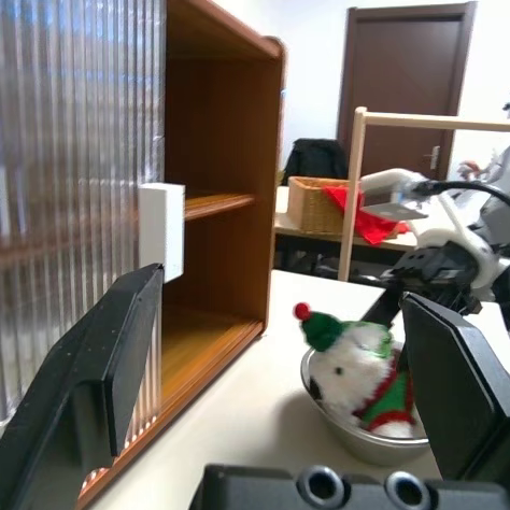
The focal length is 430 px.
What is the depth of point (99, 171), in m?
0.22
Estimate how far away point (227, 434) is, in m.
0.34
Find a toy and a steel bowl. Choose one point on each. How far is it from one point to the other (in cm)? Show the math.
Toy: at (364, 392), depth ≈ 31.3 cm
Steel bowl: at (381, 451), depth ≈ 30.3 cm
Offset across the image ≈ 4.2 cm
Depth offset = 31.3 − 30.3 = 1.0 cm
Distance = √(offset across the image² + depth offset²) = √(4.2² + 1.0²) = 4.3 cm
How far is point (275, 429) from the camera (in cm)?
35.2
